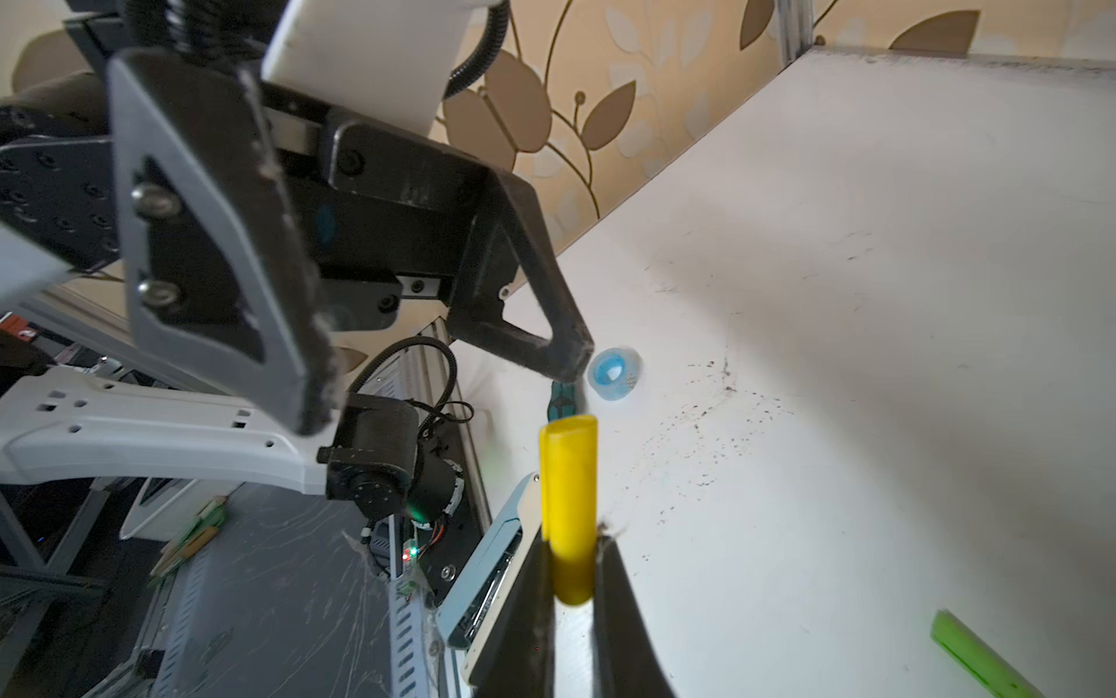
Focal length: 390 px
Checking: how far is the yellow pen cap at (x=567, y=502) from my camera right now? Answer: Estimated at 0.086 m.
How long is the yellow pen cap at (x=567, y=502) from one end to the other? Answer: close to 0.043 m
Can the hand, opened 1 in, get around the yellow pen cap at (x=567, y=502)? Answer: yes
